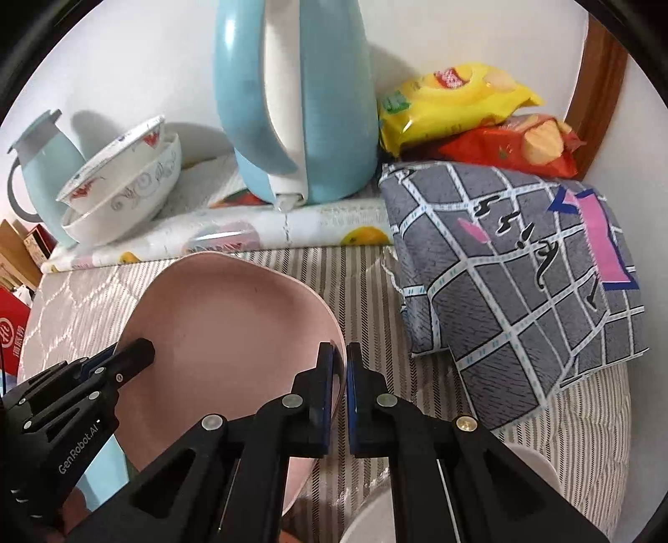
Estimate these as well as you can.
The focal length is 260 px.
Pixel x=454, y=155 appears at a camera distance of 217 mm.
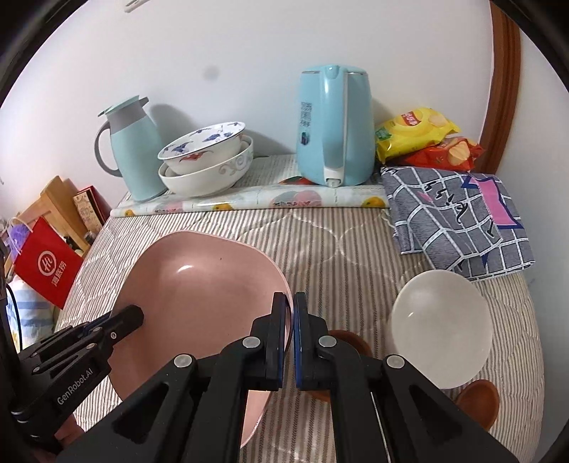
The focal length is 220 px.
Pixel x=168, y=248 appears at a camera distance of 158 mm.
